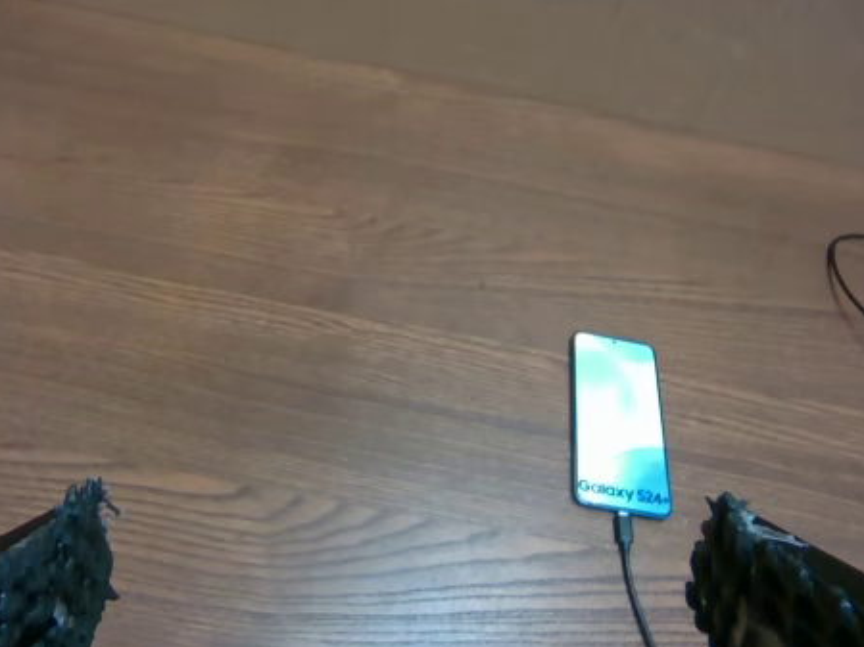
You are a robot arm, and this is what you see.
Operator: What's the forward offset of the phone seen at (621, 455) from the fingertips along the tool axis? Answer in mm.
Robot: 319 mm.
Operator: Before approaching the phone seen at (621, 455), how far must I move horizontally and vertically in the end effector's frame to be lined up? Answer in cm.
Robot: 16.5 cm to the right, then 24.2 cm down.
